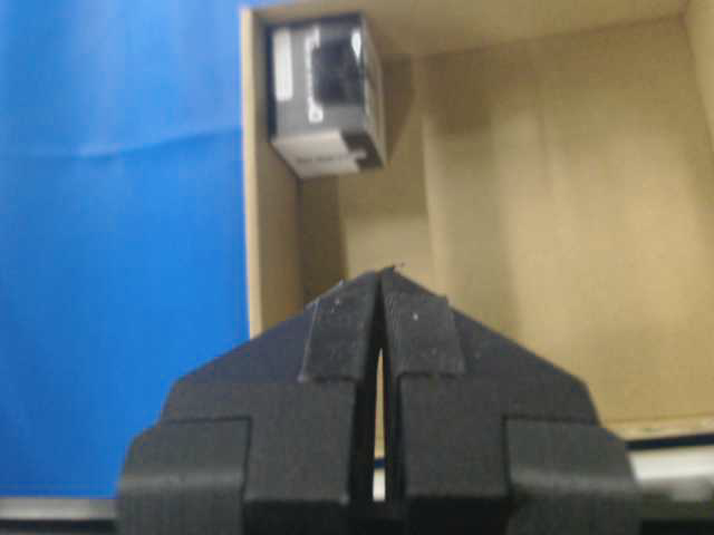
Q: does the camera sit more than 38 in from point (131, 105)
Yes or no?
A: no
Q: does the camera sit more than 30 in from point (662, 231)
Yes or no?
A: no
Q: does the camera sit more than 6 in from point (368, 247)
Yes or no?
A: yes
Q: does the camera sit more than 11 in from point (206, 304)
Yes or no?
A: yes
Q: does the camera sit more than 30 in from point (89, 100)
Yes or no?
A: no
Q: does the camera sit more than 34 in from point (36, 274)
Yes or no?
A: no
